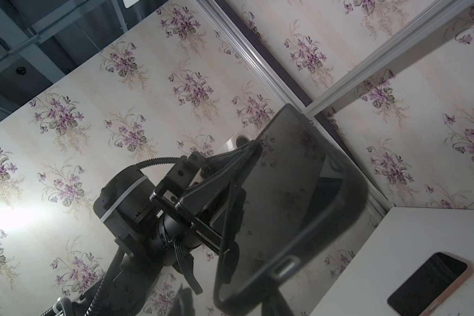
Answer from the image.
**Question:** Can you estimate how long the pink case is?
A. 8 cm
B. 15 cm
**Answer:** B

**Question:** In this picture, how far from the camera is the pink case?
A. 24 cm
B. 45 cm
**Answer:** B

